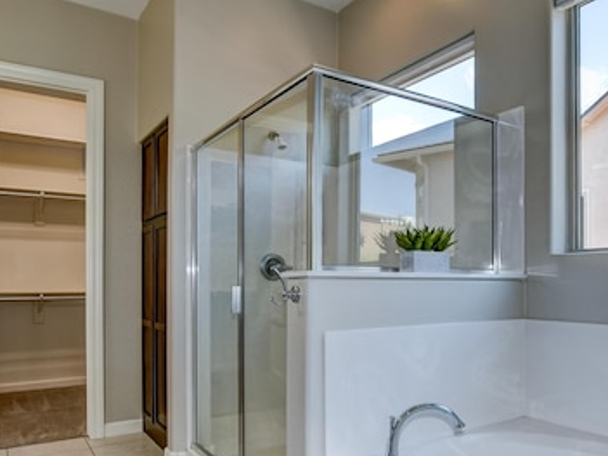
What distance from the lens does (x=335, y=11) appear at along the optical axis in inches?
147

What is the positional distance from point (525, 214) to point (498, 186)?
0.64ft

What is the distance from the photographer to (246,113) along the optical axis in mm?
2634

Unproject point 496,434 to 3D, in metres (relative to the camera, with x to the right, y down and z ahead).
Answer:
(0.72, 0.77, 1.87)

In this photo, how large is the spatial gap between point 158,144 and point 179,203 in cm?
55

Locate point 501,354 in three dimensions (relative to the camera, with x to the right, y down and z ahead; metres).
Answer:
(0.83, 0.53, 2.12)

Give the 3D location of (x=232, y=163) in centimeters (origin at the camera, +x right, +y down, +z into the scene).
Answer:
(-35, -32, 288)

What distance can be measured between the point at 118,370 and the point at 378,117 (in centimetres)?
249

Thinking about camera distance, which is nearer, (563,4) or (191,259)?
(563,4)

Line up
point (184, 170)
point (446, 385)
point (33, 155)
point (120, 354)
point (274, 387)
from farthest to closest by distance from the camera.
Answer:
point (33, 155) → point (120, 354) → point (184, 170) → point (274, 387) → point (446, 385)

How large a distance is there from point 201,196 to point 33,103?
2.91 metres

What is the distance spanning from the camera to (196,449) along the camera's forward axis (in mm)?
2977

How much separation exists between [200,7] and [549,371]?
8.82ft

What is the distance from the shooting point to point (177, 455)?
3034mm

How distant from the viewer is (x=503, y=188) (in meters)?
2.32

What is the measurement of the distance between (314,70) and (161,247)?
1.80m

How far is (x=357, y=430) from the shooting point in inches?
69.5

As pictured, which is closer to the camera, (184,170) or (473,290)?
(473,290)

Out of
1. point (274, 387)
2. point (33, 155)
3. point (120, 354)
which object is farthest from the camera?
point (33, 155)

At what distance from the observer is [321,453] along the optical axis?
1.71m

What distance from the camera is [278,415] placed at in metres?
2.31

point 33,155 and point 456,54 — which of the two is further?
point 33,155

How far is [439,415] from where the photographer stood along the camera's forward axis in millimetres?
1888
